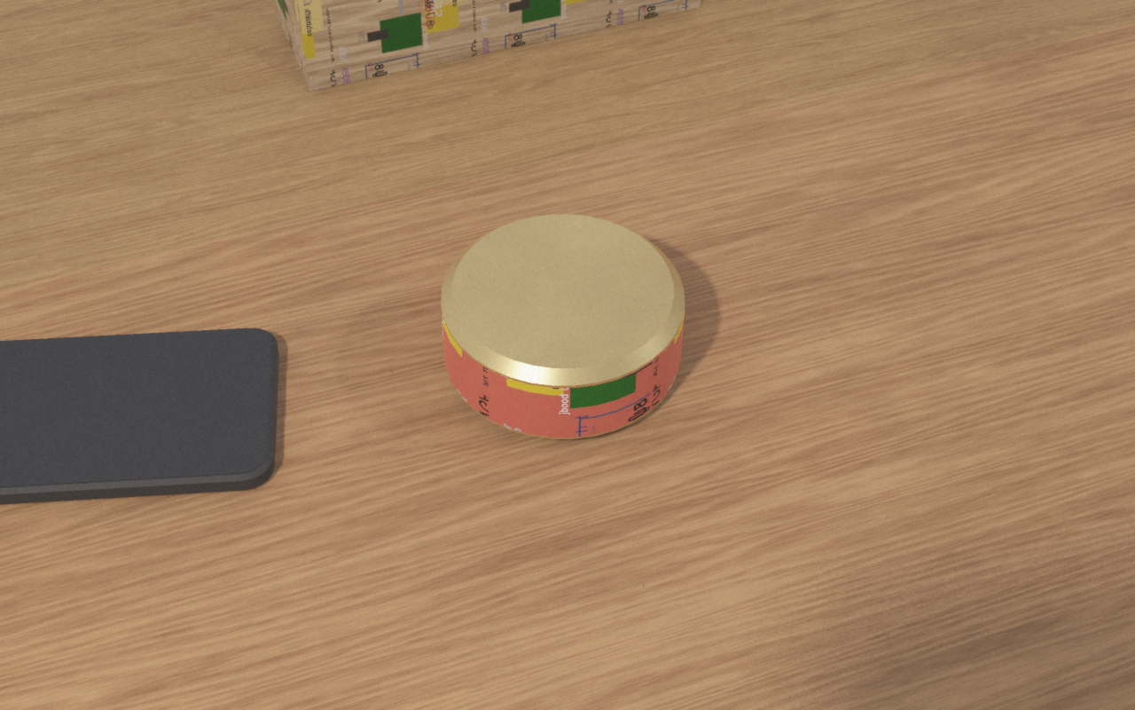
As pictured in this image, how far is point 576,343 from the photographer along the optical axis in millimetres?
581

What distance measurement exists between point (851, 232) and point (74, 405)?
0.979ft

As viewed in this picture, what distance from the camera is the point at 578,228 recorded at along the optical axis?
2.035 feet

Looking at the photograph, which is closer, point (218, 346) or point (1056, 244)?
point (218, 346)

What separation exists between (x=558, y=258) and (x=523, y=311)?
2.9 cm

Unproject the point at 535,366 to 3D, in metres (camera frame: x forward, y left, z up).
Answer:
(0.573, 0.011, -0.004)

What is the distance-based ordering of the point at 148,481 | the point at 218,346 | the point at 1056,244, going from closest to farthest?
1. the point at 148,481
2. the point at 218,346
3. the point at 1056,244

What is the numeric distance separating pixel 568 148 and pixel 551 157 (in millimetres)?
24

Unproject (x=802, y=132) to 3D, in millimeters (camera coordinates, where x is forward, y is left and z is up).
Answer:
(715, -97, 92)

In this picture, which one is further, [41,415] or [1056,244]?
[1056,244]

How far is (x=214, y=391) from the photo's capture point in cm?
60.0

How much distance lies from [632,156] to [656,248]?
9.8 centimetres

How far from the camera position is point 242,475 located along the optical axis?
1.885ft

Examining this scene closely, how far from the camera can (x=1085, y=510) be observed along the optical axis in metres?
0.578

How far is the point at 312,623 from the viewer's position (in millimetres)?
543

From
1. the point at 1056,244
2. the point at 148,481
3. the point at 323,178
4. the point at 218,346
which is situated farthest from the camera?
the point at 323,178

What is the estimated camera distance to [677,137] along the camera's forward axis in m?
0.712

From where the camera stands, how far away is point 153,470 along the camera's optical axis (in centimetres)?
57.5

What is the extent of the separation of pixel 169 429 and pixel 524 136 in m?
1.264

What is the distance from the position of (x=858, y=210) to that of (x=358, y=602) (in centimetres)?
26.2

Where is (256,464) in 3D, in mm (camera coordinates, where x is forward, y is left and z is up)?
(577, 104, -37)

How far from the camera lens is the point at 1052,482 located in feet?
1.924
